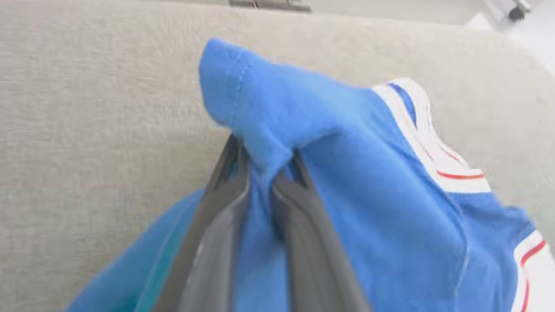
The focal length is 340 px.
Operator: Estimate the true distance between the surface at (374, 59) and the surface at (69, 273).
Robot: 33.9 cm.
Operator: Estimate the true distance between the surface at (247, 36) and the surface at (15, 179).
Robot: 22.4 cm.
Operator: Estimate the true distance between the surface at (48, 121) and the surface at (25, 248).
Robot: 8.0 cm.
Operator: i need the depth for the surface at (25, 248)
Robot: 17.4 cm.
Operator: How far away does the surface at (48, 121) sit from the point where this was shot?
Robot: 20.5 cm.
